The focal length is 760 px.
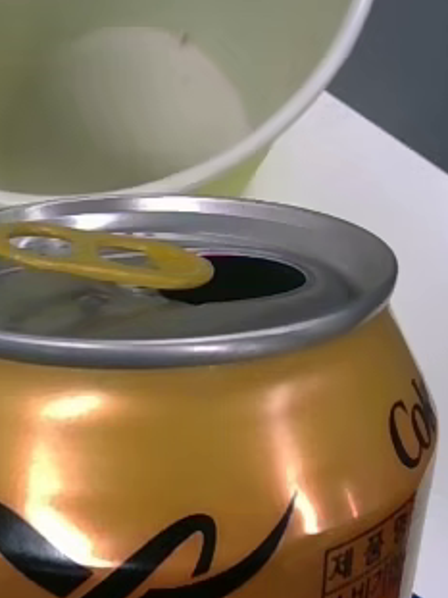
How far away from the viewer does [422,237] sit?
0.462m

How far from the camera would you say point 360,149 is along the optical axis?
47.1cm

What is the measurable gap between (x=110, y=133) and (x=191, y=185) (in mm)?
253

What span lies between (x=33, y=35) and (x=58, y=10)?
0.067 ft

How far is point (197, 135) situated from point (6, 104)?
116mm

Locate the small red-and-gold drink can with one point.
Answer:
[139, 527]

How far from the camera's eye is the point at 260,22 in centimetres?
39.4

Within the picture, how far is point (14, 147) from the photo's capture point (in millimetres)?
455

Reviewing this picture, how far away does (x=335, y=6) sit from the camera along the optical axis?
27.8 cm

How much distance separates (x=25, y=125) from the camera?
0.461m

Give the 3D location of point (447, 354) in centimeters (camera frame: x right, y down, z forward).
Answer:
(12.9, 3.3, 45.3)

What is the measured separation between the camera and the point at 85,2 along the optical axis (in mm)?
446

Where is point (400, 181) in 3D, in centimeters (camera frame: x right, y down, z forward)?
(10.5, -7.0, 46.8)

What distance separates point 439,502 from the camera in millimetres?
439
